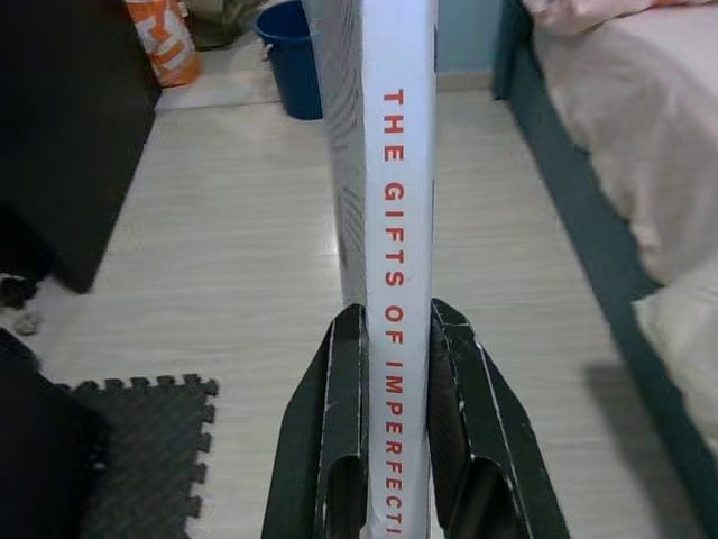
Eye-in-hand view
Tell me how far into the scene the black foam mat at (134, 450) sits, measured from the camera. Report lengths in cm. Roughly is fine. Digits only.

83

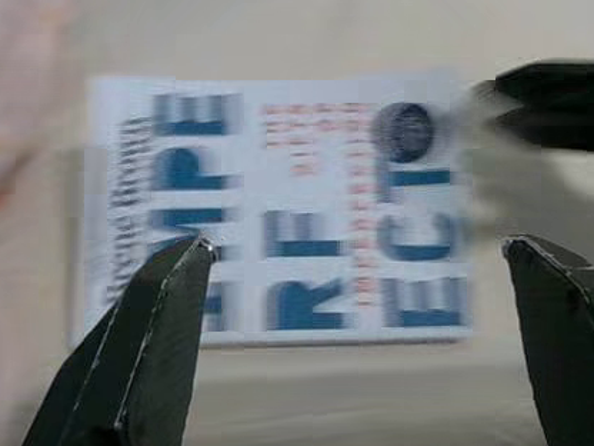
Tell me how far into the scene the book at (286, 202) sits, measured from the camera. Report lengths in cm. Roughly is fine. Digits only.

32

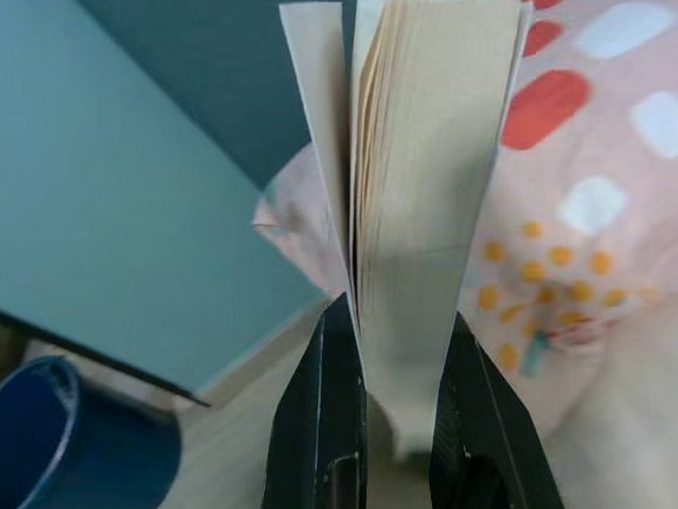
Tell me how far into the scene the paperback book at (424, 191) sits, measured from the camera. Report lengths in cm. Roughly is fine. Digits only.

6

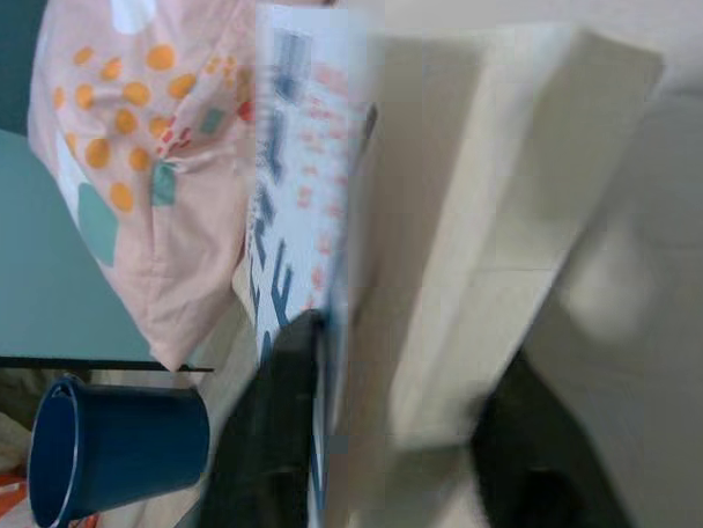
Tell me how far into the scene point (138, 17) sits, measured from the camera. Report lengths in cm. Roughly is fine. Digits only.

26

